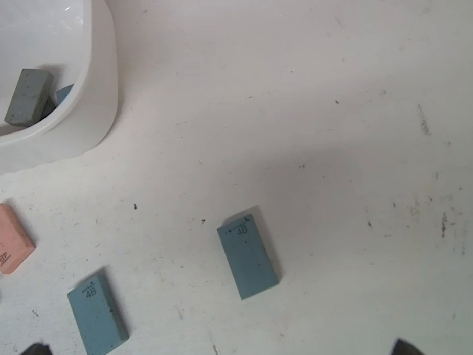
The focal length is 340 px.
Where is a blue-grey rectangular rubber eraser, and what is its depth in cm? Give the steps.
Location: (252, 269)
Opposite edges: (229, 263), (265, 248)
Apparent size = √((265 - 229)² + (263 - 248)²) = 39 px
Actual size ≈ 2.4 cm
Depth = focal length × actual size / apparent size = 340 × 2.4 / 39 = 20.9 cm
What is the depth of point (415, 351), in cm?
8.8
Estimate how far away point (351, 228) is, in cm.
21.8
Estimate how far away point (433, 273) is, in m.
0.202
